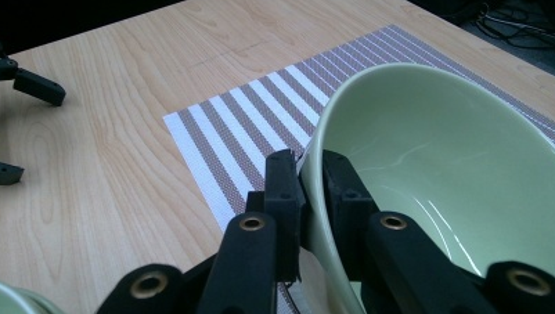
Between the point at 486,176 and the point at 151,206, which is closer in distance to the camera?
the point at 486,176

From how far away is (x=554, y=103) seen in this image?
0.29 meters

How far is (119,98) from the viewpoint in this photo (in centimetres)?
31.3

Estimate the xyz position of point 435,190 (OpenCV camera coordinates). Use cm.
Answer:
(8.7, 1.8, 16.4)

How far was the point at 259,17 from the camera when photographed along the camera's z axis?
0.40m

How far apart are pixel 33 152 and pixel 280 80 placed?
243mm

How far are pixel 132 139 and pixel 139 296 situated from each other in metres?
0.26

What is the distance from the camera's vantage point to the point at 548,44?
1524mm

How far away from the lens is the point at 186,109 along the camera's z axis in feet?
0.98

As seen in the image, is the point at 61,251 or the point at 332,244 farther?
the point at 61,251

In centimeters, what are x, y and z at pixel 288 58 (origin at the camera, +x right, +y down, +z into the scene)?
(1.3, -11.3, 34.3)

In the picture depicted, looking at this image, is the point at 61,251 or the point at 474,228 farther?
the point at 61,251

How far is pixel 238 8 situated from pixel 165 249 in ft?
1.11

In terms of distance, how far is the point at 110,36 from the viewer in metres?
0.38

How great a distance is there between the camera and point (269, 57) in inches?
13.66

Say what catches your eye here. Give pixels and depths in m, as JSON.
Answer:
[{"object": "placemat", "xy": [265, 118], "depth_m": 0.290}, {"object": "pale green bowl", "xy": [431, 168], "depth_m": 0.163}]

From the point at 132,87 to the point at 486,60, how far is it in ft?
1.29

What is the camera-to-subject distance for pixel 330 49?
1.157 ft
